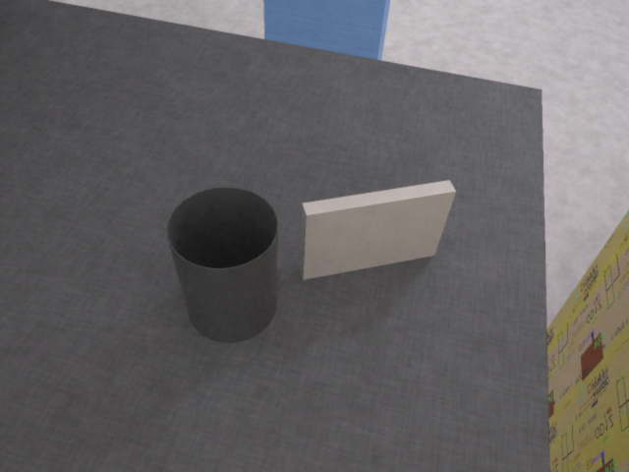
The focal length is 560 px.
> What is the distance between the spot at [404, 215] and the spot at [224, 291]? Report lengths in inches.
About 9.6 inches
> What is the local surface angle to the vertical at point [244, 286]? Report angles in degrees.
About 1 deg
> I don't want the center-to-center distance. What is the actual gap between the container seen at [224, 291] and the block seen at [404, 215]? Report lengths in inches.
About 1.6 inches
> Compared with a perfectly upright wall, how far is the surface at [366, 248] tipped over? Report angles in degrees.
About 0 deg
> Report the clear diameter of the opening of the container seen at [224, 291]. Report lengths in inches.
About 4.5 inches
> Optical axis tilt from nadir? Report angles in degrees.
About 41 deg
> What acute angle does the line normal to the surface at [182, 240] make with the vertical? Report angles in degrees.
About 89 deg
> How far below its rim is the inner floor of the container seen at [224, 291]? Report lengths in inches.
About 5.7 inches
